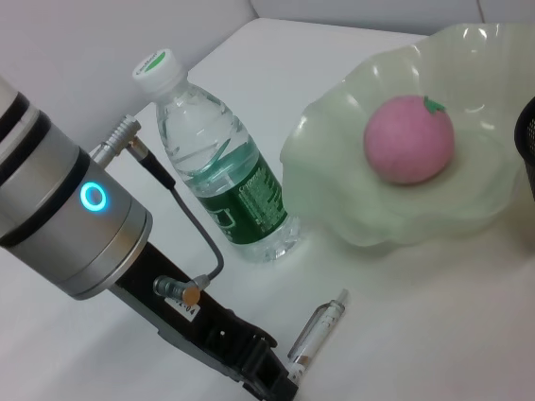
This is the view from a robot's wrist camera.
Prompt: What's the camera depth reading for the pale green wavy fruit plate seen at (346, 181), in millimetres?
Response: 460 mm

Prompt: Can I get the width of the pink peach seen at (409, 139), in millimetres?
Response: 63 mm

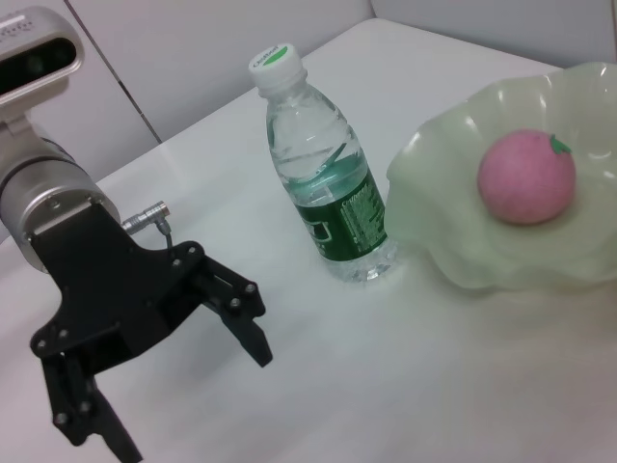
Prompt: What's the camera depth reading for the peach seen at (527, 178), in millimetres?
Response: 380 mm

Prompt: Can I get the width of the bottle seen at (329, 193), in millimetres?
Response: 59 mm

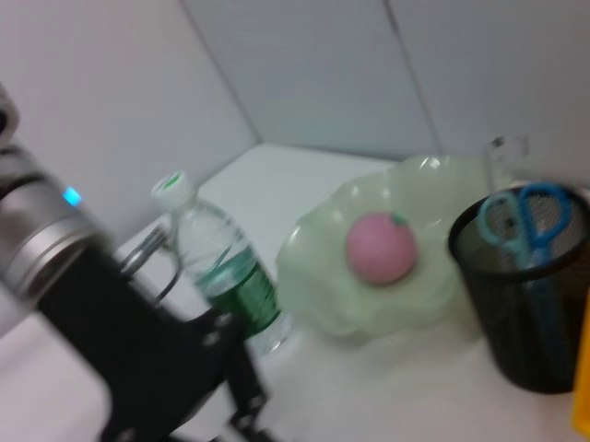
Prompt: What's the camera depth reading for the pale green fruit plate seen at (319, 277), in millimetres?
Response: 524 mm

